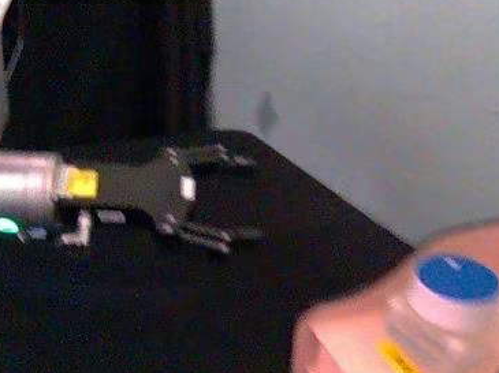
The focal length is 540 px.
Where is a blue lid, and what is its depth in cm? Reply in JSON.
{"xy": [455, 278], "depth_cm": 32.1}
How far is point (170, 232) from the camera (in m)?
0.388
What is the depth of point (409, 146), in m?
0.604
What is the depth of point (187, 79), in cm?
100.4
